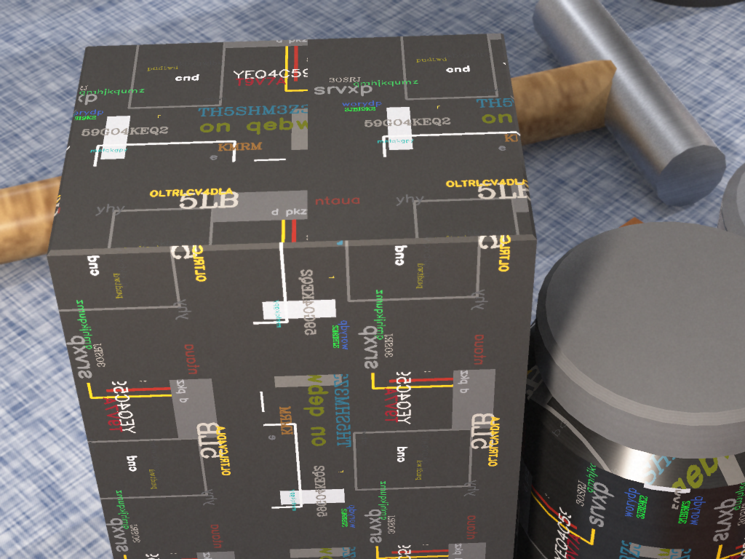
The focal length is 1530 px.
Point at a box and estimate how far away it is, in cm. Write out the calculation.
Location: (299, 295)
Endpoints: (55, 296), (532, 296)
Span in the image = 532 - 55 = 477 px
Actual span: about 9.4 cm
Depth = focal length * actual span / span in the image = 1530 * 9.4 / 477 = 30.2 cm
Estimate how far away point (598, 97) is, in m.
0.557
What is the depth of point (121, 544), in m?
0.356
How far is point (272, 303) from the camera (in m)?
0.304
